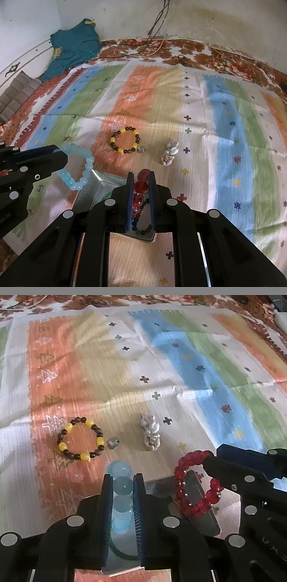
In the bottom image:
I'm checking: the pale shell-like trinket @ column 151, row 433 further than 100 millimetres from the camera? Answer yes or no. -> Yes.
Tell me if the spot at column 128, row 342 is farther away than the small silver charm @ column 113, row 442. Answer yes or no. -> Yes.
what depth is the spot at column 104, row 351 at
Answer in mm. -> 458 millimetres.
